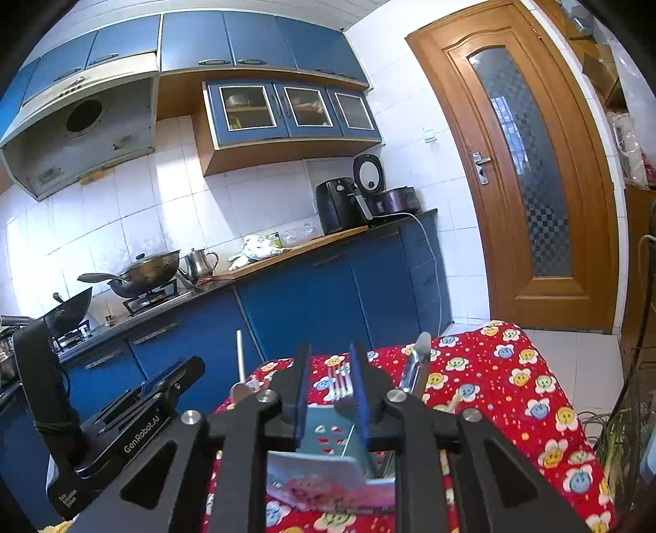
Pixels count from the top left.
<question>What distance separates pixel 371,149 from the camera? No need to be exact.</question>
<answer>~155 cm</answer>
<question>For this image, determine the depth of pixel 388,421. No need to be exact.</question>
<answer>~7 cm</answer>
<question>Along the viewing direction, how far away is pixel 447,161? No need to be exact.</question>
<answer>~121 cm</answer>
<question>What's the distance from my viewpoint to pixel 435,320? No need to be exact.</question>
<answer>~143 cm</answer>
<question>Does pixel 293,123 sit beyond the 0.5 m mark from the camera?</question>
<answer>yes</answer>
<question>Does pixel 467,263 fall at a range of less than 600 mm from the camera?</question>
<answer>no</answer>
